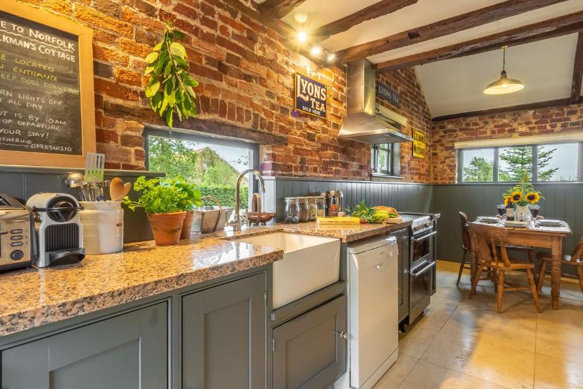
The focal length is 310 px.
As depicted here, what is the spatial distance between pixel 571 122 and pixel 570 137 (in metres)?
0.23

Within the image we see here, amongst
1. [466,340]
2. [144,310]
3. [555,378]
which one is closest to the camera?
[144,310]

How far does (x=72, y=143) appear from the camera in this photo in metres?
1.40

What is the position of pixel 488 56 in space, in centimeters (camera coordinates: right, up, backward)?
(265, 186, -428)

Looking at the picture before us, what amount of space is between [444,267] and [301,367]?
4.22 meters

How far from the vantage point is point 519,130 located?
498cm

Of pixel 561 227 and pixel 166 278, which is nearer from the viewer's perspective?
pixel 166 278

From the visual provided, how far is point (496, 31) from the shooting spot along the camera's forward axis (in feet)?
10.4

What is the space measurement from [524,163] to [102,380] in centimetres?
598

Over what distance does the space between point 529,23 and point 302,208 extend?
2815mm

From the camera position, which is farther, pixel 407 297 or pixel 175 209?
pixel 407 297

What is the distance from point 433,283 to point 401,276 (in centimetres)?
102

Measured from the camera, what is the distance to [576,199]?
14.9 feet

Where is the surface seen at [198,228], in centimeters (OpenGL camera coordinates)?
(-55, -20, -184)

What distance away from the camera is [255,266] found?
1.27 m

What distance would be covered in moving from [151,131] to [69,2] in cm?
67

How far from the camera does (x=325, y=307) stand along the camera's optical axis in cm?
172

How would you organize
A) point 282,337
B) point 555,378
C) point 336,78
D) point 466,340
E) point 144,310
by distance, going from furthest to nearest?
point 336,78 → point 466,340 → point 555,378 → point 282,337 → point 144,310

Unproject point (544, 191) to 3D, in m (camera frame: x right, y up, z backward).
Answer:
(3.79, 0.04, -4.79)

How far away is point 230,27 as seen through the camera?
2134mm

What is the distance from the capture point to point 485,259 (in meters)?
3.35

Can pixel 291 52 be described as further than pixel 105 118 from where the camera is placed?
Yes

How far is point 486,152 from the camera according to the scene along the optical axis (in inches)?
209
